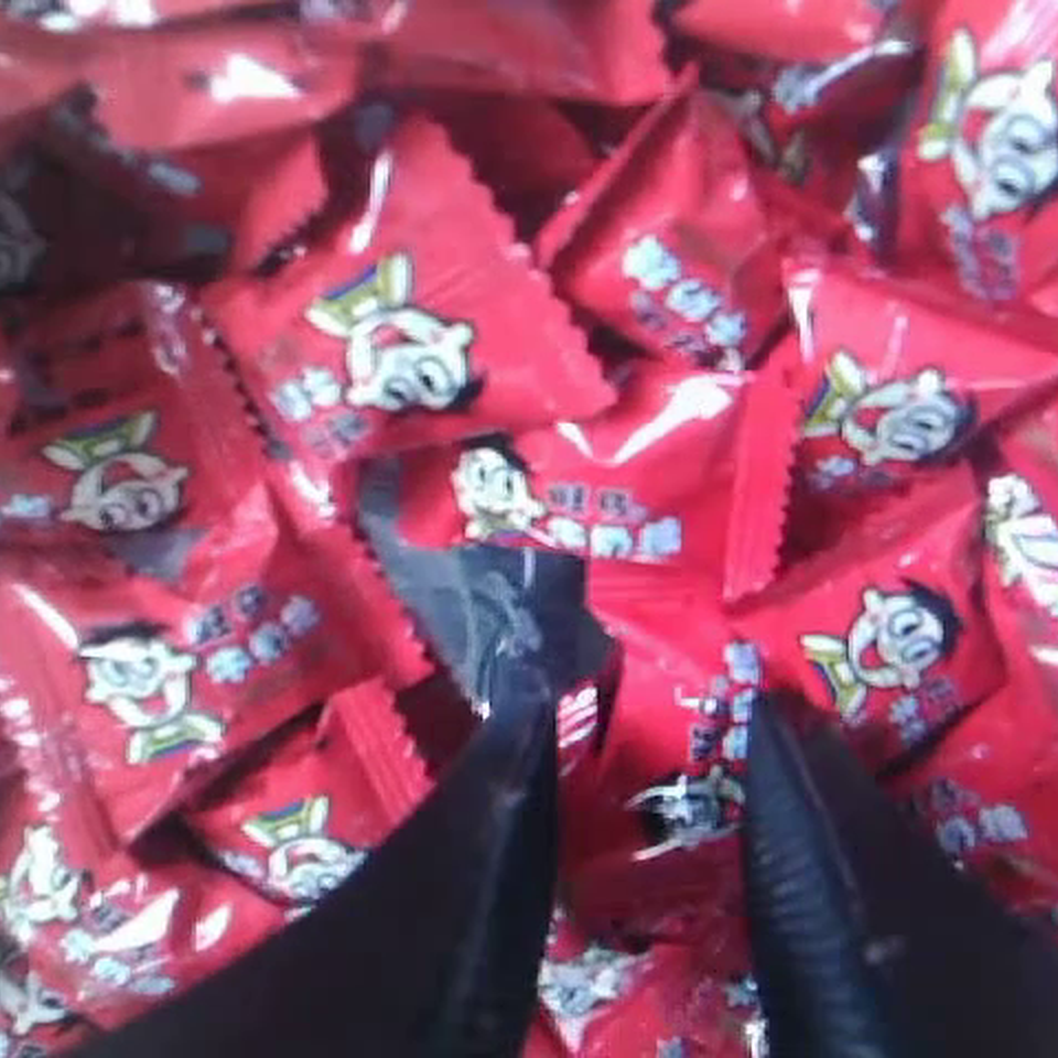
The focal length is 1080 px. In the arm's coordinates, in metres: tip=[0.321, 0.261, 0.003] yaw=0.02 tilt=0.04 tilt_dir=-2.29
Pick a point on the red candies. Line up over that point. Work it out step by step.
Red candies: at (411, 355)
Spot straight below the gripper: (654, 771)
Error right in the image ≈ -0.023 m
Error up in the image ≈ 0.047 m
Image right, in the arm's axes = (cos(yaw), sin(yaw)) = (cos(0.02), sin(0.02)) = (1.000, 0.020)
Image up, in the arm's axes = (-sin(yaw), cos(yaw)) = (-0.020, 1.000)
Move = error right × image right + error up × image up = -0.023 × (1.000, 0.020) + 0.047 × (-0.020, 1.000) = (-0.024, 0.047) m
Target = tip + move = (0.321, 0.261) + (-0.024, 0.047) = (0.297, 0.308) m
Distance to move = √((-0.024)² + 0.047²) = 0.053 m
Lined up to begin with (within 0.02 m)? 0.053 ≥ 0.02, so no
